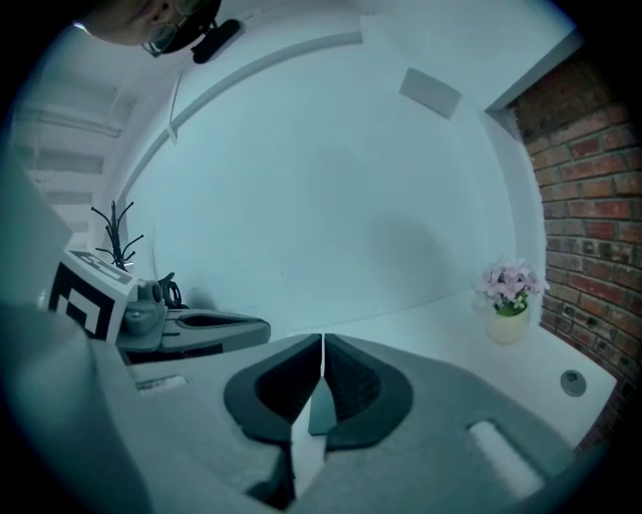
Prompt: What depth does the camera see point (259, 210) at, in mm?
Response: Approximately 597 millimeters

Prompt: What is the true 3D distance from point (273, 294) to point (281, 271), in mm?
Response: Approximately 113 millimeters

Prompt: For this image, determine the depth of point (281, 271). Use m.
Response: Approximately 0.608 meters

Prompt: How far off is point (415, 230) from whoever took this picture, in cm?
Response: Approximately 50.7 centimeters

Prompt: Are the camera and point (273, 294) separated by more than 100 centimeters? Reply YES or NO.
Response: NO

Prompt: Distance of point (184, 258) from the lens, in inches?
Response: Approximately 27.8 inches

